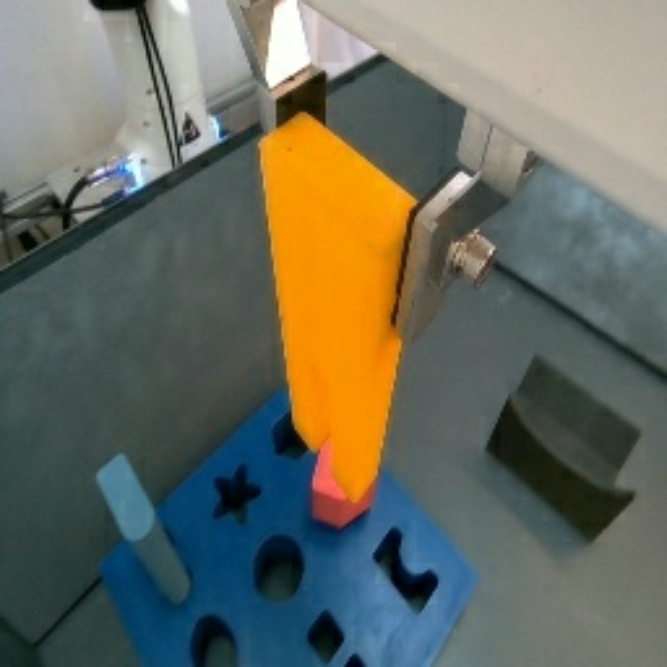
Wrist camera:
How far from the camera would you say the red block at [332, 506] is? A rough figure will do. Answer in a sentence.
The red block at [332, 506] appears at a camera distance of 33 cm.
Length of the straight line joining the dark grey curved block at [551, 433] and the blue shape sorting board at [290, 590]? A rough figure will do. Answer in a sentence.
The straight-line distance between the dark grey curved block at [551, 433] and the blue shape sorting board at [290, 590] is 32 cm.
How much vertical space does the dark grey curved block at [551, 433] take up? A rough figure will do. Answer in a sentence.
As it sits, the dark grey curved block at [551, 433] is 7 cm tall.
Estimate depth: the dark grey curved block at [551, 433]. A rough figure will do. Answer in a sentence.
The z-distance from the camera to the dark grey curved block at [551, 433] is 46 cm.
